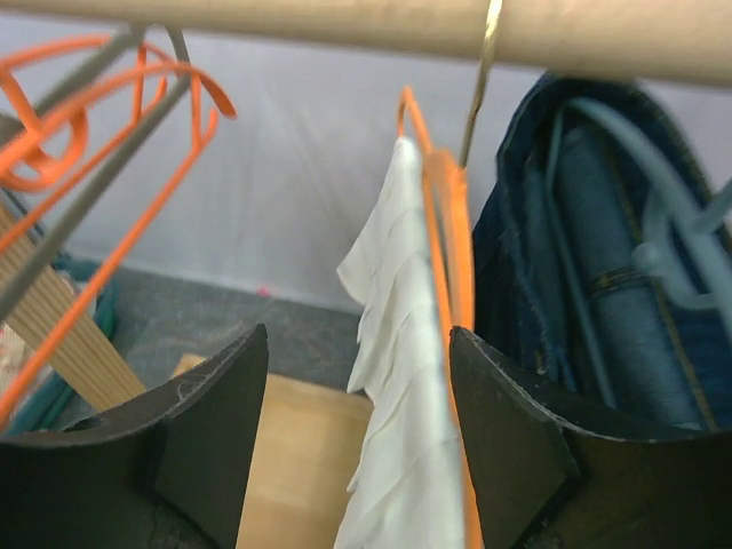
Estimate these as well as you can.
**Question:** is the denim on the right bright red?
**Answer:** no, it's dark blue.

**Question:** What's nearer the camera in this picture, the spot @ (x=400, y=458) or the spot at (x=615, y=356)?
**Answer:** the spot at (x=615, y=356)

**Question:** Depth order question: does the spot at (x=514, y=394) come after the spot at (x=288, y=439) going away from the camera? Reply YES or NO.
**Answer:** NO

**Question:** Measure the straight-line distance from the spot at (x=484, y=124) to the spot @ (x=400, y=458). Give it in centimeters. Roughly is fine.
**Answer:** about 35 centimetres

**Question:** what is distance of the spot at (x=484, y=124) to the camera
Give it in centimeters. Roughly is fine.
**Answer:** about 47 centimetres

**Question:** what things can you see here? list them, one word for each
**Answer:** rod, hangers, clothes, gripper, wall, floor

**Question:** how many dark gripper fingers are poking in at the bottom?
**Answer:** two gripper fingers

